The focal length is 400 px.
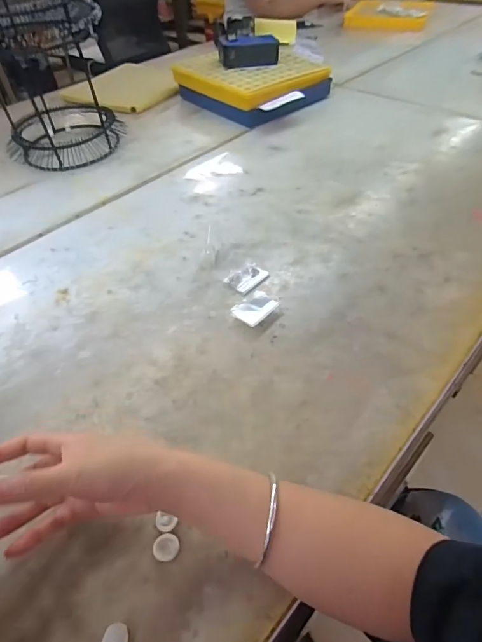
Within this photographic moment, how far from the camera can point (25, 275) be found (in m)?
0.568

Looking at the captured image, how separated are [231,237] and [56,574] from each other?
17.79 inches

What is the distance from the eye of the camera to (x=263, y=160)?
2.488 ft

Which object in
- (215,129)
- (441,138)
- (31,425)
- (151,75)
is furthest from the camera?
(151,75)

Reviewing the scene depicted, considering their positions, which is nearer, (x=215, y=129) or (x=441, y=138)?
(x=441, y=138)

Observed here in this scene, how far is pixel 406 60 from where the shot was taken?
1.091 meters

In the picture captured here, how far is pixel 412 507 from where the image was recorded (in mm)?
554

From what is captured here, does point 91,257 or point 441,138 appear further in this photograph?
point 441,138

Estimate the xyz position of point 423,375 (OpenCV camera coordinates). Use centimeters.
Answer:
(19.0, 5.7, 41.5)

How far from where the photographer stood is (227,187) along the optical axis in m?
0.696

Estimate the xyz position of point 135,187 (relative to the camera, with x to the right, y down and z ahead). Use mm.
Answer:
(-189, -239, 717)

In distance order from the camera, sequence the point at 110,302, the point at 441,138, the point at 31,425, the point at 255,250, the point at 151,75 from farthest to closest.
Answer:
1. the point at 151,75
2. the point at 441,138
3. the point at 255,250
4. the point at 110,302
5. the point at 31,425

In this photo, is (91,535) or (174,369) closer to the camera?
(91,535)

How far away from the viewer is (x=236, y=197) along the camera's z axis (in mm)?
674

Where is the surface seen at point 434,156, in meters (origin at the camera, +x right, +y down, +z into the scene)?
(0.359, -0.306, 0.739)

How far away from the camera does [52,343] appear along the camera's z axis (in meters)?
0.480

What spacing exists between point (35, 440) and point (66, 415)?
95mm

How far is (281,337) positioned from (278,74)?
710 millimetres

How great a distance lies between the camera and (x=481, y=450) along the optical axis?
1103 mm

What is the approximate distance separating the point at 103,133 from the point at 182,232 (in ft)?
1.097

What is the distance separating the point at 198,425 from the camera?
393 millimetres

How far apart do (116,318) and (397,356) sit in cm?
33.7

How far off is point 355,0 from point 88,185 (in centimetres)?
142.9
